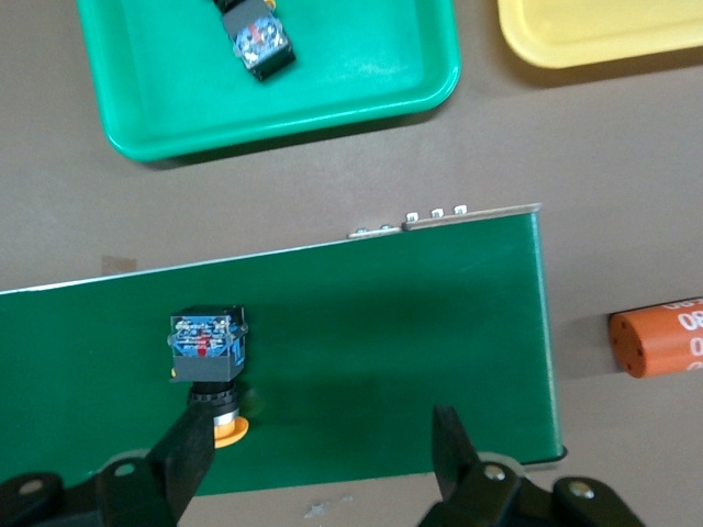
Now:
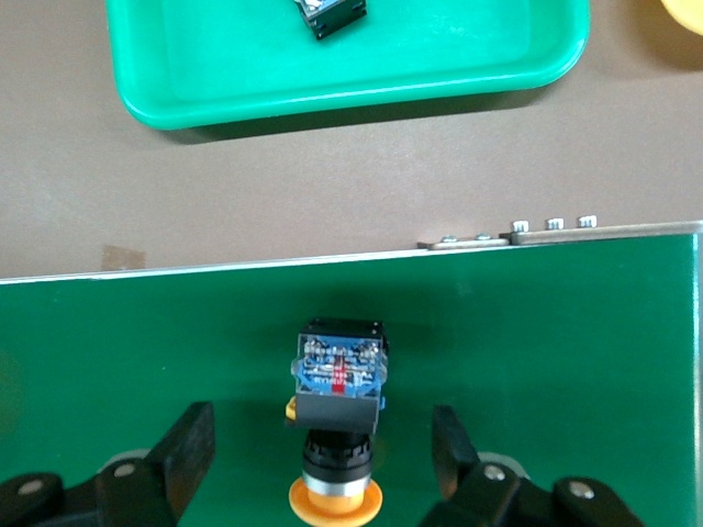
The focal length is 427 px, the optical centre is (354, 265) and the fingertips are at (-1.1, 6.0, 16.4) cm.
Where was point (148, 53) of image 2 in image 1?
[126, 101]
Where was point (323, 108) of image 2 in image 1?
[266, 136]
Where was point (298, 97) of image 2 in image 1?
[248, 128]
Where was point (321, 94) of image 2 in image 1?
[263, 126]
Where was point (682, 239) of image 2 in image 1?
[524, 218]
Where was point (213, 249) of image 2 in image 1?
[191, 252]
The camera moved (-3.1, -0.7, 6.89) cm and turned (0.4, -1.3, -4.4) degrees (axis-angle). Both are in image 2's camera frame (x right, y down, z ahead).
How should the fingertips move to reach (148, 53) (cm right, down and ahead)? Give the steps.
In image 1: (126, 101)
Lens distortion: small
Without the rotation = (126, 101) rotated by (-0.4, 1.3, 4.4) degrees = (152, 90)
Disparity in y = 90 − 53 = 37 px
Pixels from centre = 90 − 265 = -175 px
Depth = (focal length × move down − pixels from centre × move ahead) / disparity = (427 × (-0.7) − (-175) × 6.89) / 37 = (-298.9 − (-1205.75)) / 37 = 906.85 / 37 = 24.5 cm
Right of the camera ≈ -12.0 cm
Down from the camera ≈ -12.3 cm
From the fingertips = (right, down, depth) − fingertips = (-12.0, -12.3, 24.5) − (-1.1, 6.0, 16.4) = (-10.9, -18.3, 8.1) cm
If I closed now, would that point be between the fingertips? no
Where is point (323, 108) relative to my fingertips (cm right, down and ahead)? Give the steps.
In image 1: (266, 136)
Lens distortion: small
Without the rotation = (266, 136) rotated by (-0.4, 1.3, 4.4) degrees = (286, 134)
Disparity in x = 286 − 323 = -37 px
Pixels from centre = 286 − 354 = -68 px
Depth = (focal length × move right − pixels from centre × move ahead) / disparity = (427 × (-3.1) − (-68) × 6.89) / (-37) = (-1323.7 − (-468.52)) / (-37) = -855.18 / (-37) = 23.1 cm
Right of the camera = (x − centre x) × depth / focal length = (323 − 354) × 23.1 / 427 = -1.7 cm
Down from the camera = (y − centre y) × depth / focal length = (108 − 265) × 23.1 / 427 = -8.5 cm
From the fingertips = (right, down, depth) − fingertips = (-1.7, -8.5, 23.1) − (-1.1, 6.0, 16.4) = (-0.6, -14.5, 6.7) cm
If I closed now, would that point be between the fingertips? no
